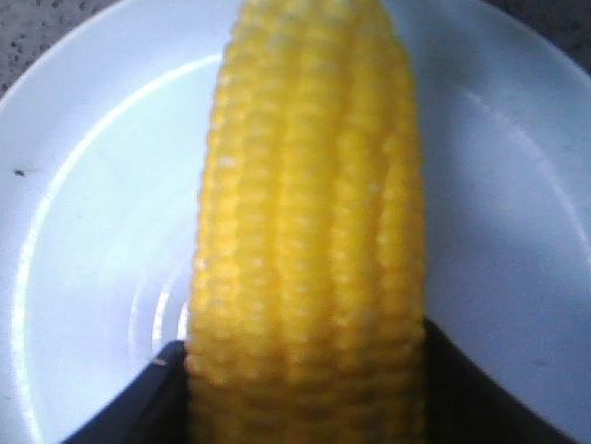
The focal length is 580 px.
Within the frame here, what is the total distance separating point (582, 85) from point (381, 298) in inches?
2.52

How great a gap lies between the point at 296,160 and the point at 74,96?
76mm

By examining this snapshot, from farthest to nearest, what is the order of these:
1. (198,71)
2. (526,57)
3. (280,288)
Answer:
1. (198,71)
2. (526,57)
3. (280,288)

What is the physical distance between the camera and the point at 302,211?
98 millimetres

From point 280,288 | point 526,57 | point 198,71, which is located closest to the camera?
point 280,288

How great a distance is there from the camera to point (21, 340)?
0.527 ft

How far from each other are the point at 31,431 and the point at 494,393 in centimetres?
12.7

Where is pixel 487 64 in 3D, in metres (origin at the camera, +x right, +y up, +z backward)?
(0.043, 0.035, -0.129)

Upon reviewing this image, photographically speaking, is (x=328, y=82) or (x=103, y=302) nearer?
(x=328, y=82)

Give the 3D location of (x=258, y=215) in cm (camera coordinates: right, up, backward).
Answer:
(-0.6, 0.1, -9.9)

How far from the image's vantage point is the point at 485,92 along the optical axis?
133mm

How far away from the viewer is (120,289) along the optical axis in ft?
0.521

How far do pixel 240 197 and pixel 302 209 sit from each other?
0.037ft

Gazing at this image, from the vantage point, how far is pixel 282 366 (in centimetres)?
9.5

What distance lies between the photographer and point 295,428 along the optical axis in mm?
94

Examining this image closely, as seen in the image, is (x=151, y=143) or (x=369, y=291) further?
(x=151, y=143)

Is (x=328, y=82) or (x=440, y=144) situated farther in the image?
(x=440, y=144)

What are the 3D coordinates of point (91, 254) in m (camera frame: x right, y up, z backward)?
(-0.056, -0.009, -0.160)

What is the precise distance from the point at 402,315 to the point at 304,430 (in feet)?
0.084

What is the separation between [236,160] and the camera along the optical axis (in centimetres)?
10.1

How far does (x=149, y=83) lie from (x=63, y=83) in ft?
0.067

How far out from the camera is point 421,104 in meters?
0.140

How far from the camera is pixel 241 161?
0.331 ft
